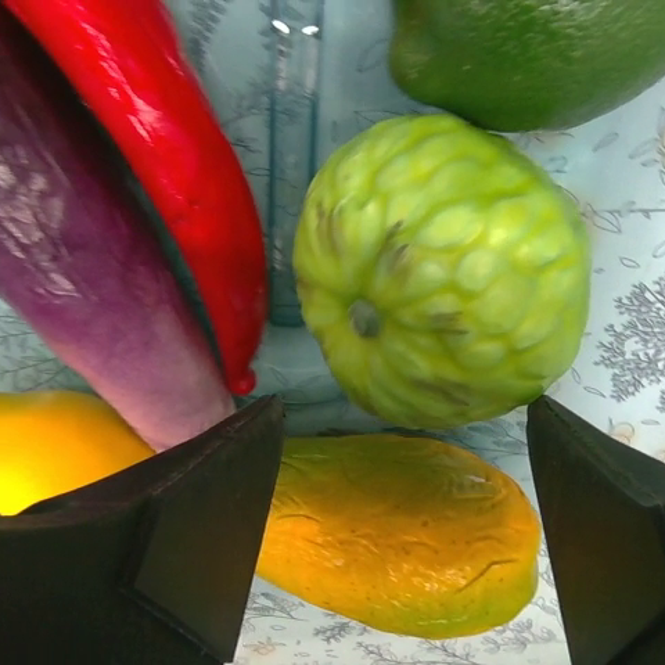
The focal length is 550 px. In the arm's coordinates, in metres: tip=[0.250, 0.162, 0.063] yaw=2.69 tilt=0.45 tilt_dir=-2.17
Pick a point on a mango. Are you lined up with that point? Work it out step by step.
Mango: at (395, 534)
Spot straight below the gripper: (404, 408)
Error right in the image ≈ -0.002 m
Error up in the image ≈ -0.041 m
Image right, in the arm's axes = (cos(yaw), sin(yaw)) = (cos(2.69), sin(2.69)) = (-0.900, 0.436)
Image up, in the arm's axes = (-sin(yaw), cos(yaw)) = (-0.436, -0.900)
Move = error right × image right + error up × image up = -0.002 × (-0.900, 0.436) + (-0.041) × (-0.436, -0.900) = (0.020, 0.036) m
New position = tip + move = (0.250, 0.162) + (0.020, 0.036) = (0.270, 0.198) m
Length of the move = √(0.020² + 0.036²) = 0.041 m
Lined up (within 0.02 m)? 0.041 ≥ 0.02, so no
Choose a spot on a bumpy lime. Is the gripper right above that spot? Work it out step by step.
Bumpy lime: at (444, 270)
Spot straight below the gripper: (404, 408)
Error right in the image ≈ 0.007 m
Error up in the image ≈ 0.047 m
Image right, in the arm's axes = (cos(yaw), sin(yaw)) = (cos(2.69), sin(2.69)) = (-0.900, 0.436)
Image up, in the arm's axes = (-sin(yaw), cos(yaw)) = (-0.436, -0.900)
Move = error right × image right + error up × image up = 0.007 × (-0.900, 0.436) + 0.047 × (-0.436, -0.900) = (-0.027, -0.039) m
New position = tip + move = (0.250, 0.162) + (-0.027, -0.039) = (0.223, 0.123) m
Length of the move = √((-0.027)² + (-0.039)²) = 0.047 m
Lined up (within 0.02 m)? 0.047 ≥ 0.02, so no
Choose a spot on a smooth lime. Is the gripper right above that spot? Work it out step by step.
Smooth lime: at (547, 56)
Spot straight below the gripper: (404, 408)
Error right in the image ≈ 0.030 m
Error up in the image ≈ 0.086 m
Image right, in the arm's axes = (cos(yaw), sin(yaw)) = (cos(2.69), sin(2.69)) = (-0.900, 0.436)
Image up, in the arm's axes = (-sin(yaw), cos(yaw)) = (-0.436, -0.900)
Move = error right × image right + error up × image up = 0.030 × (-0.900, 0.436) + 0.086 × (-0.436, -0.900) = (-0.064, -0.064) m
New position = tip + move = (0.250, 0.162) + (-0.064, -0.064) = (0.186, 0.098) m
Length of the move = √((-0.064)² + (-0.064)²) = 0.091 m
Lined up (within 0.02 m)? 0.091 ≥ 0.02, so no
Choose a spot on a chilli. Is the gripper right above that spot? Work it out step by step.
Chilli: at (146, 153)
Spot straight below the gripper: (404, 408)
Error right in the image ≈ -0.060 m
Error up in the image ≈ 0.066 m
Image right, in the arm's axes = (cos(yaw), sin(yaw)) = (cos(2.69), sin(2.69)) = (-0.900, 0.436)
Image up, in the arm's axes = (-sin(yaw), cos(yaw)) = (-0.436, -0.900)
Move = error right × image right + error up × image up = -0.060 × (-0.900, 0.436) + 0.066 × (-0.436, -0.900) = (0.025, -0.086) m
New position = tip + move = (0.250, 0.162) + (0.025, -0.086) = (0.275, 0.076) m
Length of the move = √(0.025² + (-0.086)²) = 0.090 m
Lined up (within 0.02 m)? 0.090 ≥ 0.02, so no
